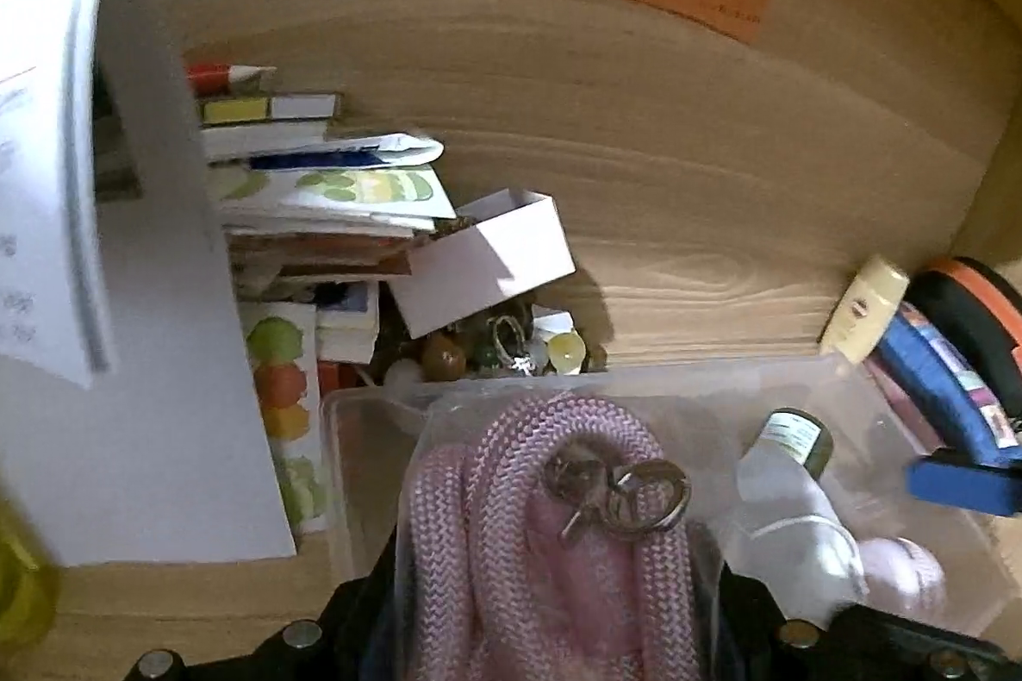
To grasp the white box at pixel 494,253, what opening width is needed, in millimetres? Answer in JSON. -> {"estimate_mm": 34}
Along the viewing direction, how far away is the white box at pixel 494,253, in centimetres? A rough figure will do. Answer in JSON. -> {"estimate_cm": 20}
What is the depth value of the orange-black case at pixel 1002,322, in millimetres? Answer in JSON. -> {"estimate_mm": 306}
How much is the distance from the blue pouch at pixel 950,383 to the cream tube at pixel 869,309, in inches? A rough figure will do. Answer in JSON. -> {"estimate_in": 3}
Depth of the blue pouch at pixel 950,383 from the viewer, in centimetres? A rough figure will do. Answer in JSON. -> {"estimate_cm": 32}
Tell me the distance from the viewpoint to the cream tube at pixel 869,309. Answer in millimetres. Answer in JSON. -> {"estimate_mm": 353}
